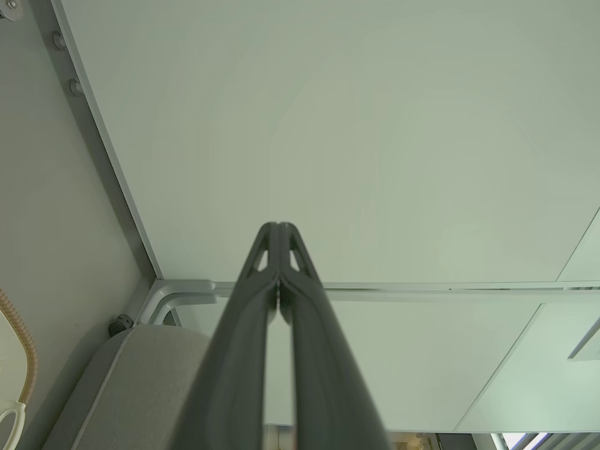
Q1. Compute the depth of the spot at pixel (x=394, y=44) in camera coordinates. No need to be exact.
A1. ~52 centimetres

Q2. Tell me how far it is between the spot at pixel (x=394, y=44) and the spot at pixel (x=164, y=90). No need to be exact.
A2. ~43 centimetres

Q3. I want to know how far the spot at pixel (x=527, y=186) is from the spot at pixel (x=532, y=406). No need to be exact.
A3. ~115 centimetres

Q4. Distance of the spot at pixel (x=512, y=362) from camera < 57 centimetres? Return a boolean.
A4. false

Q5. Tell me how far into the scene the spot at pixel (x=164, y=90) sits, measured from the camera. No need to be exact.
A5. ~57 centimetres

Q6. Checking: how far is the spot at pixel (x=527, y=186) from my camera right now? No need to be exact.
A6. ~69 centimetres

